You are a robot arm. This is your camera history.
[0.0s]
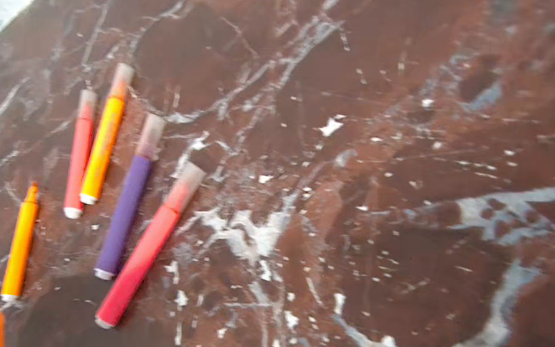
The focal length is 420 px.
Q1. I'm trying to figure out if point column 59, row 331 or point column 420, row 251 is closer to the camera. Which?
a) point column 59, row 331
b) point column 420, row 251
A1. b) point column 420, row 251

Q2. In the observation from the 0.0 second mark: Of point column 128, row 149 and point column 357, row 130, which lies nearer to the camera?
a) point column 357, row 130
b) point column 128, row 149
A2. a) point column 357, row 130

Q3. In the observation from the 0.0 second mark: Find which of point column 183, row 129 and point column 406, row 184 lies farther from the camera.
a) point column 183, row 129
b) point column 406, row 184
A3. a) point column 183, row 129

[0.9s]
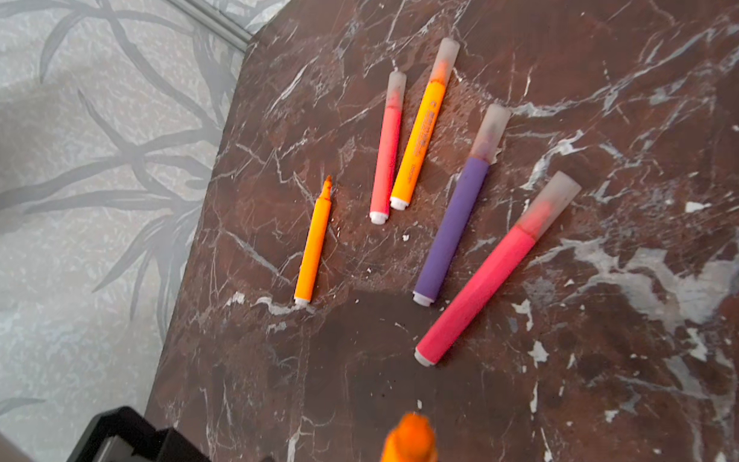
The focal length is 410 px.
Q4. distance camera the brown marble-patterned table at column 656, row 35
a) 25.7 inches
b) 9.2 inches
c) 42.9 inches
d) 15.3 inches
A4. b) 9.2 inches

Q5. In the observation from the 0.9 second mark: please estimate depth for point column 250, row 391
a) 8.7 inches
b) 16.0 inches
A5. b) 16.0 inches

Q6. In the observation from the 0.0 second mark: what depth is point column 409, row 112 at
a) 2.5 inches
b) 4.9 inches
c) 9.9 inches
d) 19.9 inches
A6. c) 9.9 inches

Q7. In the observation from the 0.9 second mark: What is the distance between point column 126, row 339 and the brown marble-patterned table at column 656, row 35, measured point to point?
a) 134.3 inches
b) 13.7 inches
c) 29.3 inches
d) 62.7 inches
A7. c) 29.3 inches

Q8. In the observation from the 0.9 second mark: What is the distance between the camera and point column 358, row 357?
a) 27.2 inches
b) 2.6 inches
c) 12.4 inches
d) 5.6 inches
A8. c) 12.4 inches

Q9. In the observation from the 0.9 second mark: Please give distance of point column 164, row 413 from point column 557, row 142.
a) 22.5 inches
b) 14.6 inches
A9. a) 22.5 inches

